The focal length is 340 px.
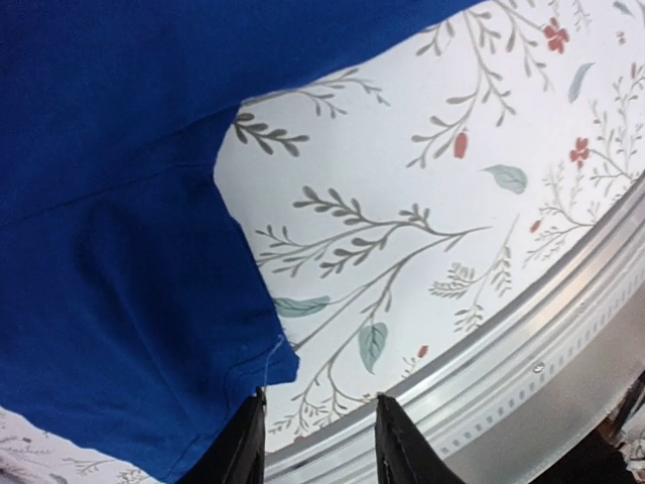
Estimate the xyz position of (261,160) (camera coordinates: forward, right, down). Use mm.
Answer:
(107, -19, -25)

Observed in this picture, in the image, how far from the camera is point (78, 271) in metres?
0.102

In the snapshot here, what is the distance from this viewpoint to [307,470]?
7.56 inches

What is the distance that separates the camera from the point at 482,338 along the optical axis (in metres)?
0.177

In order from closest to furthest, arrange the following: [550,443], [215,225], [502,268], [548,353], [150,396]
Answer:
1. [215,225]
2. [150,396]
3. [502,268]
4. [548,353]
5. [550,443]

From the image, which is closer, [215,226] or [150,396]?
[215,226]

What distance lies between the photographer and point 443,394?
19.0 centimetres

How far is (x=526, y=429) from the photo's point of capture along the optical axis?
0.881 ft

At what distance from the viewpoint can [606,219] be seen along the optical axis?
6.76 inches

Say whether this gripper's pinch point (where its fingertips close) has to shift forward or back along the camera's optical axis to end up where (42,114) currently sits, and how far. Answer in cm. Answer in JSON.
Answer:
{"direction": "back", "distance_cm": 1.7}

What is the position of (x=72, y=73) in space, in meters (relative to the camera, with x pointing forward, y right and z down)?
(0.075, -0.073, -0.049)

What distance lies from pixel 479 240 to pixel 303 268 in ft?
0.266

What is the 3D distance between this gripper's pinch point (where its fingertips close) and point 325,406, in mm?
81

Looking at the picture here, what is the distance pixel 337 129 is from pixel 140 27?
71 mm

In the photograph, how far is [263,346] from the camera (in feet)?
0.432

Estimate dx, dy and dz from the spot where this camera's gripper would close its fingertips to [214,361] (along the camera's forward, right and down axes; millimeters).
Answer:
(36, -43, -1)

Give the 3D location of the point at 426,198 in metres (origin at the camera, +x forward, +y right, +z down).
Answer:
(0.129, 0.042, -0.015)

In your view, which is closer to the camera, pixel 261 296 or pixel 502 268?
pixel 261 296

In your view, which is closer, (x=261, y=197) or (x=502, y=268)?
(x=261, y=197)

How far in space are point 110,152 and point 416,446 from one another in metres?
0.115

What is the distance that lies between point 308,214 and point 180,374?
8.5 cm

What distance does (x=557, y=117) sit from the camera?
130mm

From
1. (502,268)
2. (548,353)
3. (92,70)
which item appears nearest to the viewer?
(92,70)

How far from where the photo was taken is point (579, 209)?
159 mm

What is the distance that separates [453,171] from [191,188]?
96 mm

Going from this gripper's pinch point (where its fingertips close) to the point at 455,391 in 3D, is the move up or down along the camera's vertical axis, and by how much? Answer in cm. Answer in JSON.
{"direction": "down", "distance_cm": 4.6}

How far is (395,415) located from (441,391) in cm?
13.2
